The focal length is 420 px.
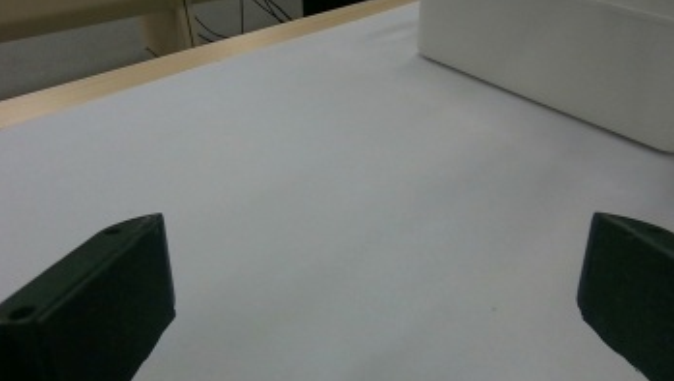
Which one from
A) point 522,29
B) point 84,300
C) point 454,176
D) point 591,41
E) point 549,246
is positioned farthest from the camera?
point 522,29

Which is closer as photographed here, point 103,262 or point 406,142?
point 103,262

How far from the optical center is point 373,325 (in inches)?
8.30

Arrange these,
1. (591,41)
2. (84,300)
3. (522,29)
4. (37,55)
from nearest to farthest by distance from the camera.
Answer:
(84,300) → (591,41) → (522,29) → (37,55)

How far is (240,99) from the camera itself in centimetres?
38.1

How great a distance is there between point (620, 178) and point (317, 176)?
0.227 m

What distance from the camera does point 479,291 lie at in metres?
0.230

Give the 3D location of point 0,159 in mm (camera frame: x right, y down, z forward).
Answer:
(-244, -22, 305)

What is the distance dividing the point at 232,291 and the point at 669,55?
0.341 m

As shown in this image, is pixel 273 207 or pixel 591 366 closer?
pixel 591 366

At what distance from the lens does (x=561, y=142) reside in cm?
34.6

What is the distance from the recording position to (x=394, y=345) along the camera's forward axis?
8.00 inches

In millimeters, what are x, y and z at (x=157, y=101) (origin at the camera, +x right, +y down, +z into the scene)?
(-159, -79, 374)

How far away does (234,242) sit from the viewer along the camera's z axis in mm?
251

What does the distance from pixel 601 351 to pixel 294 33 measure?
18.94 inches

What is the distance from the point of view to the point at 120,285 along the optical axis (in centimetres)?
7.2

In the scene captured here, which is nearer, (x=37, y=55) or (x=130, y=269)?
(x=130, y=269)

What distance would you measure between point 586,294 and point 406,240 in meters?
0.168

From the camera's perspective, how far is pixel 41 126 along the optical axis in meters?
0.338

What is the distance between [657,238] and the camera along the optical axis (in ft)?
0.243

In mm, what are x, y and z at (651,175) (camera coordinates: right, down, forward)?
(241, -12, 316)

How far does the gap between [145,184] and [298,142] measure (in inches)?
4.54

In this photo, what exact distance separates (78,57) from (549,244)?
2080mm
